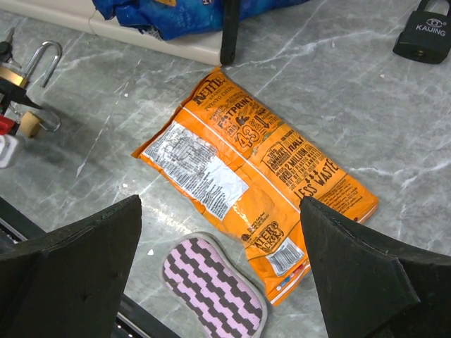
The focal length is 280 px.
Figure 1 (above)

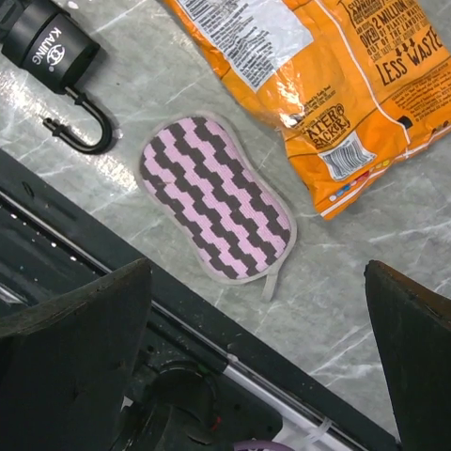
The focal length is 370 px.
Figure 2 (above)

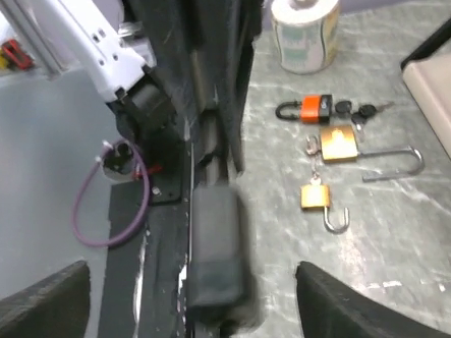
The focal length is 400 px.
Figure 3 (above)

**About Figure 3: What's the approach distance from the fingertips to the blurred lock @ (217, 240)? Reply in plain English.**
Approx. 0.7 cm.

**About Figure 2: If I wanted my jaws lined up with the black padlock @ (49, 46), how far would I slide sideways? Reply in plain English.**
It's 16.5 cm to the left.

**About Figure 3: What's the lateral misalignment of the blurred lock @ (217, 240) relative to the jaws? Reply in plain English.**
For the blurred lock @ (217, 240): 0.9 cm to the right.

